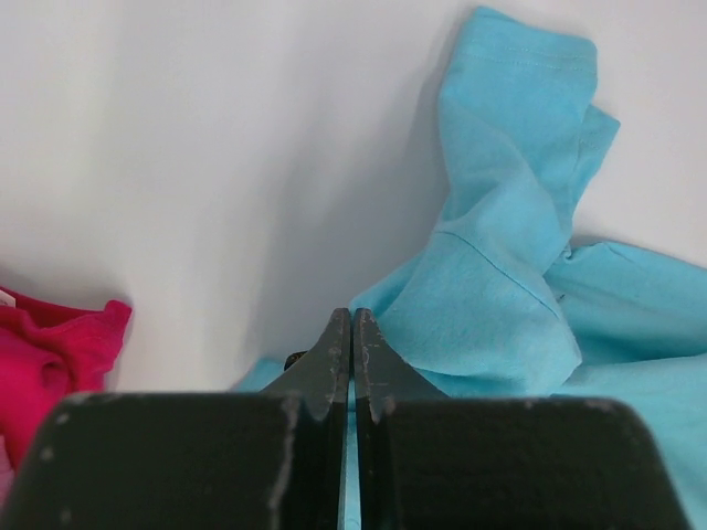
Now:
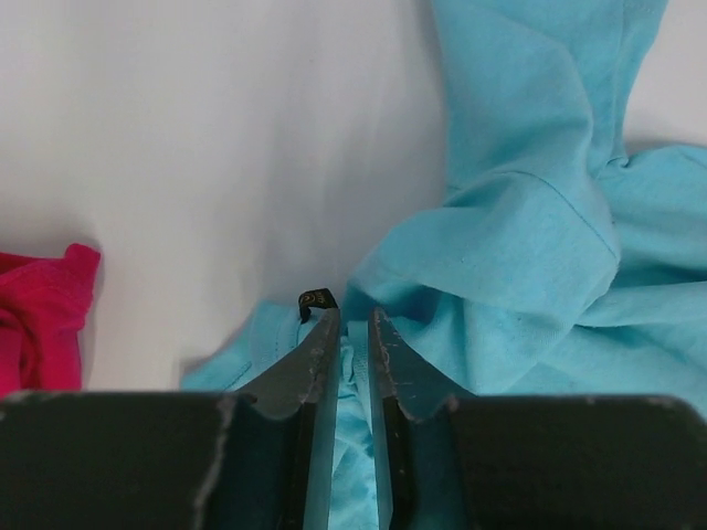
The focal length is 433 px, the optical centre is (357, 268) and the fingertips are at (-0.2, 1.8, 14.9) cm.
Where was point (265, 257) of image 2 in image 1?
[266, 319]
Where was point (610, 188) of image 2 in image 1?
[556, 271]
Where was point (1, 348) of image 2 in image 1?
[51, 386]
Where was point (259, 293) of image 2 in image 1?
[259, 348]
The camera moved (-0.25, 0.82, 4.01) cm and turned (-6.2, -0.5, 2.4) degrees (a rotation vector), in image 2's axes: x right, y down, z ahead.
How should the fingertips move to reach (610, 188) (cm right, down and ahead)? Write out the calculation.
Match in image 1: (556, 271)
Lens distortion: small
Without the rotation = (556, 271) rotated by (6.2, 0.5, -2.4) degrees = (561, 215)
Disparity in x = 561 - 610 = -49 px
Pixels from centre = 561 - 357 = 204 px
Depth = (focal length * move right - pixels from centre * move ahead) / disparity = (433 * (-0.25) - 204 * 4.01) / (-49) = (-108.25 - 818.04) / (-49) = -926.29 / (-49) = 18.9 cm
Right of the camera ~ 11.2 cm
Down from the camera ~ -3.5 cm
From the fingertips = (right, down, depth) - fingertips = (11.2, -3.5, 18.9) - (-0.2, 1.8, 14.9) = (11.4, -5.3, 4.0) cm
Between the fingers? no
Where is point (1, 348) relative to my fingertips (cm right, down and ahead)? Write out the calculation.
Match in image 1: (51, 386)
Lens distortion: small
Without the rotation = (51, 386) rotated by (6.2, 0.5, -2.4) degrees = (68, 349)
Disparity in x = 68 - 1 = 67 px
Pixels from centre = 68 - 357 = -289 px
Depth = (focal length * move right - pixels from centre * move ahead) / disparity = (433 * (-0.25) - (-289) * 4.01) / 67 = (-108.25 - (-1158.89)) / 67 = 1050.64 / 67 = 15.7 cm
Right of the camera ~ -13.1 cm
Down from the camera ~ 2.9 cm
From the fingertips = (right, down, depth) - fingertips = (-13.1, 2.9, 15.7) - (-0.2, 1.8, 14.9) = (-12.9, 1.1, 0.8) cm
Between the fingers? no
